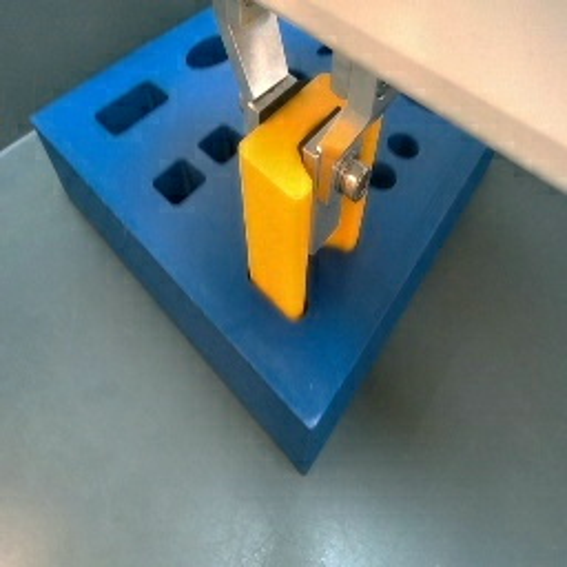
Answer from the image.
Query: Distance of the point at (x=105, y=18) from the lens? In millimeters, please.
Result: Estimated at 309 millimetres.
Query: Can you measure the point at (x=118, y=129) to the point at (x=153, y=231)? In millimeters, please.
Result: Approximately 100 millimetres.
Query: From the camera, how far is the point at (x=229, y=351)? In millimeters, please.
Result: I'd estimate 150 millimetres.
Query: Say the depth of the point at (x=308, y=105). In millimeters, please.
Result: The depth is 126 millimetres.
Query: Estimate the camera's range to the point at (x=118, y=129). In millimeters, please.
Result: The camera is 236 millimetres from the point at (x=118, y=129).
Query: How far apart are the point at (x=105, y=18) and the point at (x=308, y=105) in real space, point to point? In millimeters, please.
Result: Roughly 280 millimetres.
Query: How far are the point at (x=501, y=169) and the point at (x=229, y=351) from each other? In millimeters, please.
Result: Around 243 millimetres.
Query: Give me the depth of the point at (x=364, y=284). In millimeters, please.
Result: I'd say 156 millimetres.
